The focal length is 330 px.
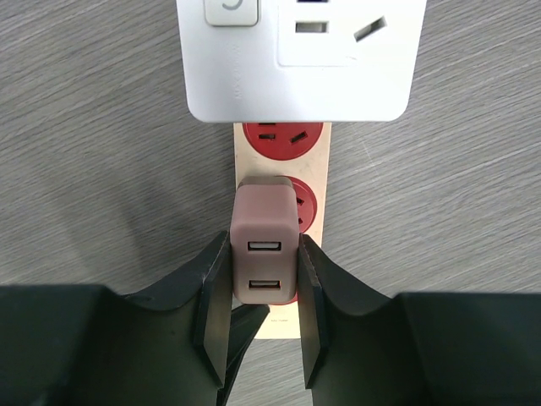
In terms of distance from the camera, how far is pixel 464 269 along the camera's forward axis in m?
0.232

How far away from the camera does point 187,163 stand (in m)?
0.212

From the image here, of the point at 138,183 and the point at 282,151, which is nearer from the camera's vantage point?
the point at 282,151

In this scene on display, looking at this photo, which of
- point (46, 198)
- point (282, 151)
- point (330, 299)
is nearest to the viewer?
point (330, 299)

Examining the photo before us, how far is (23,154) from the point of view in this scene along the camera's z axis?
209 millimetres

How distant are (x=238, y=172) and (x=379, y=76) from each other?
0.288 feet

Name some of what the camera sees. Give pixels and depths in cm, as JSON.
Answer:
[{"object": "plug", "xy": [264, 245], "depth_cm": 12.6}]

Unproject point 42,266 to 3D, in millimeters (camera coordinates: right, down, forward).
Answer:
(-157, 44, 225)

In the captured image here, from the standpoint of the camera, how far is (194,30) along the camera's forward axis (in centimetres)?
9.6

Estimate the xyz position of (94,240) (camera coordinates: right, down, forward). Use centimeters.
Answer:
(-12.0, 2.6, 22.2)

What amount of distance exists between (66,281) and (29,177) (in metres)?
0.074

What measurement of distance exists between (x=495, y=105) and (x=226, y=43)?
192 mm

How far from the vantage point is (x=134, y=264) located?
226mm

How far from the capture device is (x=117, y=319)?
0.044m

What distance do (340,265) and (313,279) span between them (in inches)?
5.47

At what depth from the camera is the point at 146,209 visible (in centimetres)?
21.8

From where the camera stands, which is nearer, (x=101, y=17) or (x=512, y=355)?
(x=512, y=355)

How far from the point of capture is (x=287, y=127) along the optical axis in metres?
0.153
